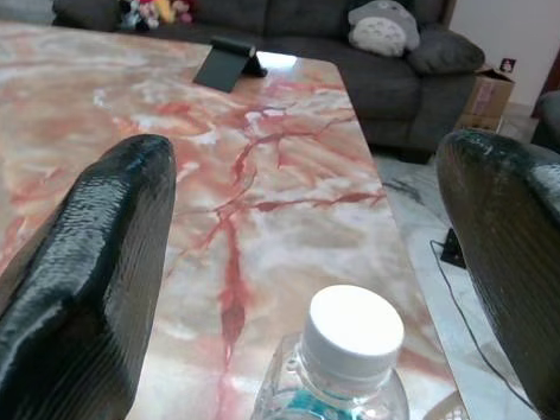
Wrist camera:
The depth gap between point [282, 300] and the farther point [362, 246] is 2.7 inches.
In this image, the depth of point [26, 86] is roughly 23.1 inches.
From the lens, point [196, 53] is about 31.5 inches away.
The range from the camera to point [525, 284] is 2.9 inches.
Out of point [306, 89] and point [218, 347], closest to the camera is point [218, 347].
